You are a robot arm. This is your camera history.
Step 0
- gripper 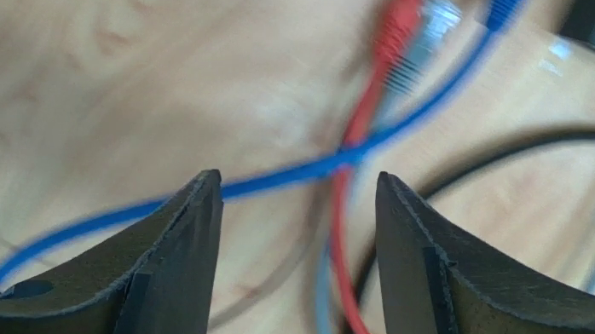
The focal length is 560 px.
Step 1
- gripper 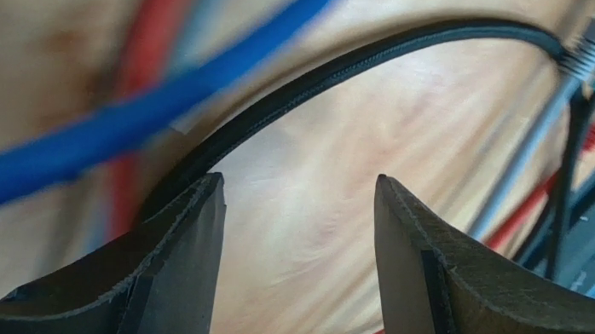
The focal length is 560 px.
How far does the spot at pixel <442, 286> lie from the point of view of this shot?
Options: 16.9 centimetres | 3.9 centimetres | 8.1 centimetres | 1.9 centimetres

8.1 centimetres

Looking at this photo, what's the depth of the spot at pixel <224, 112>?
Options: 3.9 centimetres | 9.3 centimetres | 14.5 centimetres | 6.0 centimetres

14.5 centimetres

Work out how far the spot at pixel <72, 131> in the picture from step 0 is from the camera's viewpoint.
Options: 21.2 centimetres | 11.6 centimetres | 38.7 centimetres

21.2 centimetres

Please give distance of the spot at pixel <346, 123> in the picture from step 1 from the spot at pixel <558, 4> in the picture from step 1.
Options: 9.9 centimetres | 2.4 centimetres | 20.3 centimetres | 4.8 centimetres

9.9 centimetres

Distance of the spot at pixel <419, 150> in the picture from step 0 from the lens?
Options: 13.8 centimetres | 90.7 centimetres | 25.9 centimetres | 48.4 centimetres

25.9 centimetres

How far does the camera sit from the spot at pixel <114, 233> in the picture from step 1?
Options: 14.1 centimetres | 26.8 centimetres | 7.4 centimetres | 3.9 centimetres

14.1 centimetres

